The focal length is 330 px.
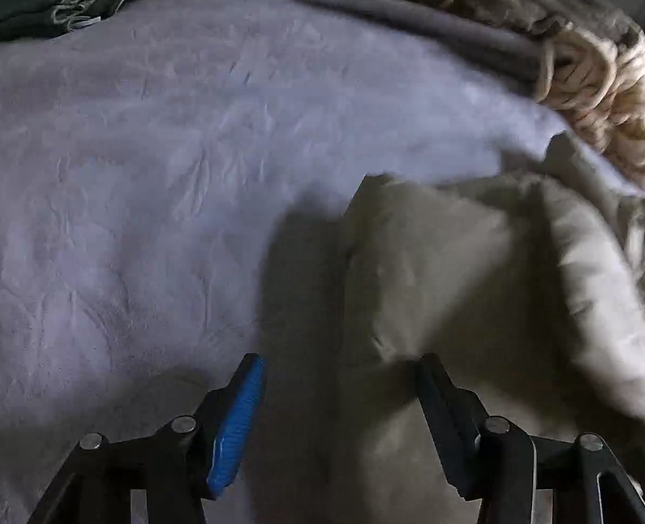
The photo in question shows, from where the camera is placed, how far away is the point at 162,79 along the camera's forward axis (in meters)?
0.205

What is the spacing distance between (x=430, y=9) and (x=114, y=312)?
0.473 metres

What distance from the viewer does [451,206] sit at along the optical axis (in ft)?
0.495

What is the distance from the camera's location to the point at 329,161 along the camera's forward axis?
0.665 feet

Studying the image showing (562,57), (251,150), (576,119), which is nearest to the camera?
(251,150)

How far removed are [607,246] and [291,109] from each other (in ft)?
0.706

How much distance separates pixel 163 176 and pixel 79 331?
95 mm

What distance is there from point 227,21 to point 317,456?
379 millimetres

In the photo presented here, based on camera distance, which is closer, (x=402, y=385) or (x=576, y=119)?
(x=402, y=385)

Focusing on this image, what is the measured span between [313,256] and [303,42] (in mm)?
238

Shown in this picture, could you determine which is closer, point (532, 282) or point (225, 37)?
point (532, 282)

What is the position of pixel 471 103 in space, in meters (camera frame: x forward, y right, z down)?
(0.301, 0.156, -0.171)

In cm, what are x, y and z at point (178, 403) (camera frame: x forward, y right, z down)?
(12.3, -6.2, 5.9)

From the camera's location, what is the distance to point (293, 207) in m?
0.180

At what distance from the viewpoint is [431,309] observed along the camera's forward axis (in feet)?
0.412

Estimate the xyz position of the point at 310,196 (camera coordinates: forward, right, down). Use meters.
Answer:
(0.186, -0.007, -0.037)

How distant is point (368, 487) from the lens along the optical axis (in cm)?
9.8

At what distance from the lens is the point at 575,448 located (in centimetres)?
5.5

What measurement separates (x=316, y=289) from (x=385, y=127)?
0.474ft

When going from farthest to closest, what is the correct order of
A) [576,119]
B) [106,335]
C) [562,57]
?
[576,119], [562,57], [106,335]

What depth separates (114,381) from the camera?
11.9 centimetres

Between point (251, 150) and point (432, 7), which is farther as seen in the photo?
point (432, 7)

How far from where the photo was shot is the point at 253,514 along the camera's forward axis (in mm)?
110
